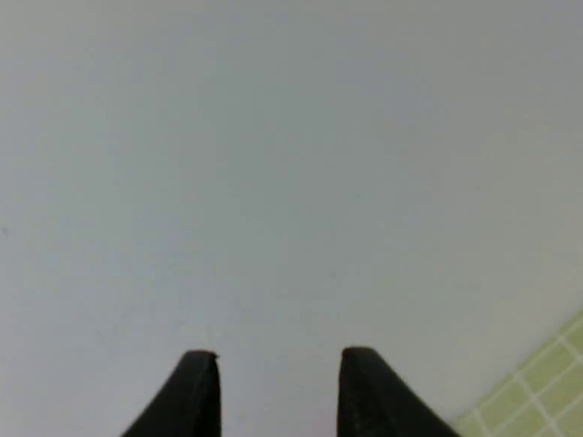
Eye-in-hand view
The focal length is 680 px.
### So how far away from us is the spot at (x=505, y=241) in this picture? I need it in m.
The camera is 0.590 metres from the spot at (x=505, y=241).

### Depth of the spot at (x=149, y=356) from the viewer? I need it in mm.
About 608 millimetres.

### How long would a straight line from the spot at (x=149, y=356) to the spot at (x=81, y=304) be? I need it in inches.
Just about 3.0 inches.

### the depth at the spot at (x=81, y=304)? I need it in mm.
I'd estimate 593 millimetres.

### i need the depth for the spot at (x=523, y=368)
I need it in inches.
About 23.6 inches.

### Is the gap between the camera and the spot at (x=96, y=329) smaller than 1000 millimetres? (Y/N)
Y

